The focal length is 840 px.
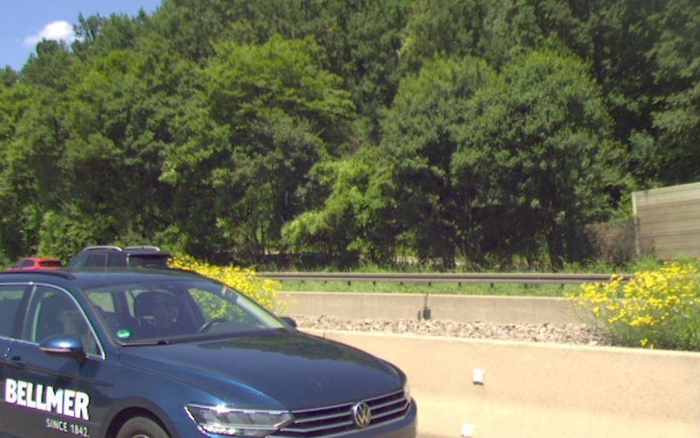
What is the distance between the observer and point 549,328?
818cm

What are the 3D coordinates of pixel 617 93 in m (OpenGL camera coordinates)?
(15.42, 7.02, -48.48)

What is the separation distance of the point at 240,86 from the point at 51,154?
59.1ft

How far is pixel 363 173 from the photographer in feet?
130

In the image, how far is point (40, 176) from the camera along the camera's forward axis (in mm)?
54712

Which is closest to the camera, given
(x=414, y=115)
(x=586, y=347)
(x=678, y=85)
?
(x=586, y=347)

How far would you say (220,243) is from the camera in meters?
45.6

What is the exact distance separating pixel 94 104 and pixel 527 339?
47192 millimetres

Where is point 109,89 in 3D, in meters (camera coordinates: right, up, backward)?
(-13.88, 7.24, -49.04)

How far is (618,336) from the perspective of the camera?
718 cm

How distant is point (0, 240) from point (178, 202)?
2267 centimetres

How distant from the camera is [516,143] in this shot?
98.2ft

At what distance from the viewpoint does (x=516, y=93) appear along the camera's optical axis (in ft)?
98.2

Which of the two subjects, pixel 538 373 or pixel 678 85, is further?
pixel 678 85

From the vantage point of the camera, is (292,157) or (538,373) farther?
(292,157)

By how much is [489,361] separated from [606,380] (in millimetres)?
991

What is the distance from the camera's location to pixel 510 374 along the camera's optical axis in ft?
20.8

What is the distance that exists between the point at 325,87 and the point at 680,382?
40143 mm

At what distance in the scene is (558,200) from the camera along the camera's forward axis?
1240 inches

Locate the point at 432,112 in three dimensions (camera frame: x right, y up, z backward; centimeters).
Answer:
(333, 411, -3365)

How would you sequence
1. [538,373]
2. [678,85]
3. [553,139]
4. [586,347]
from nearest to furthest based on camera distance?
[538,373] < [586,347] < [553,139] < [678,85]

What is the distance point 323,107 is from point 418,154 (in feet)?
32.4

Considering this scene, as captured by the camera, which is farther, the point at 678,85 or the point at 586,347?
the point at 678,85
